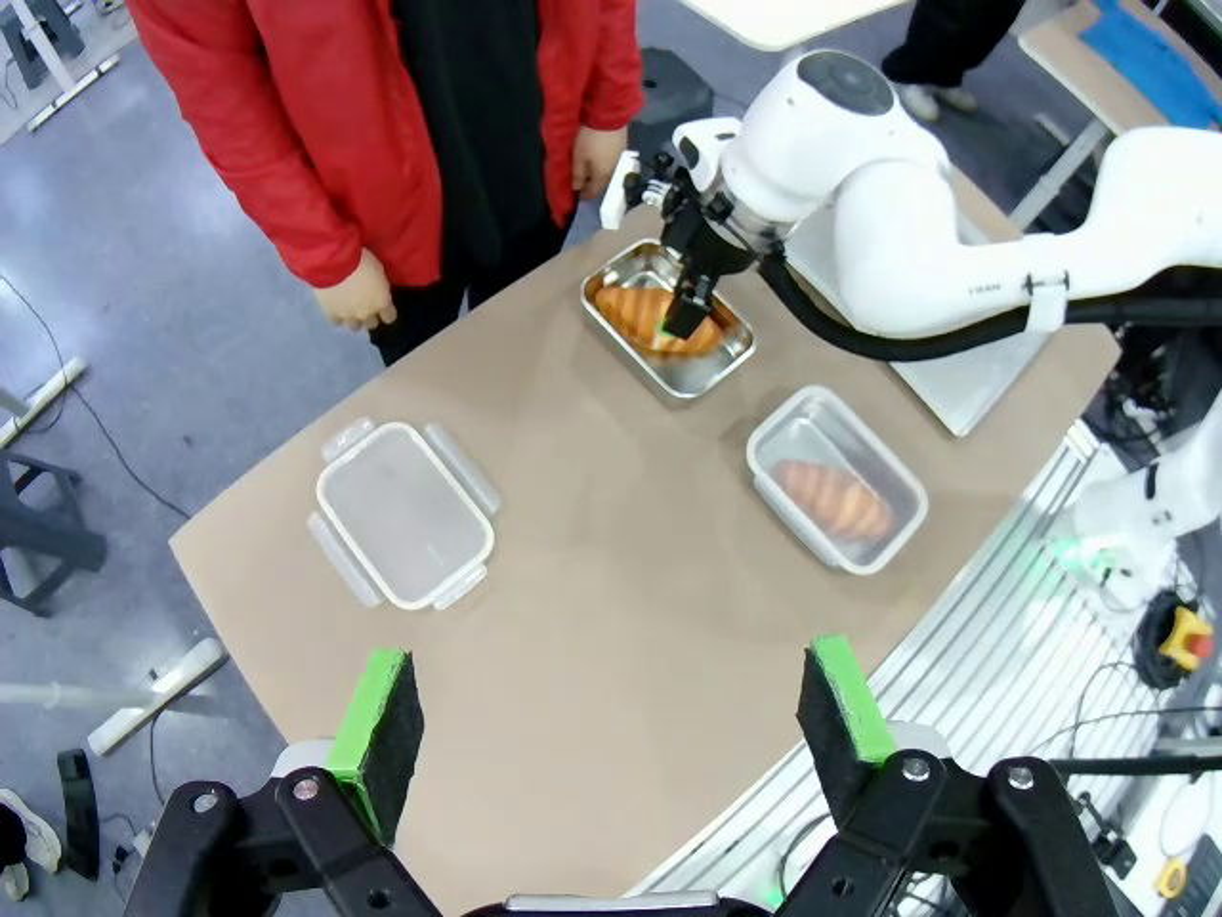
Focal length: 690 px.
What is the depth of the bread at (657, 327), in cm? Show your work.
Actual size ≈ 7.3 cm
Edge pixels: (655, 351), (661, 289)
Size in the image = √((661 - 655)² + (351 - 289)²) = 62 px
Distance = focal length × actual size / size in the image = 690 × 7.3 / 62 = 81.2 cm
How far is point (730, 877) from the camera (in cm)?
73.1
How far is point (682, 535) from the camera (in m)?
0.721
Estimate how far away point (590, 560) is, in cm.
70.5
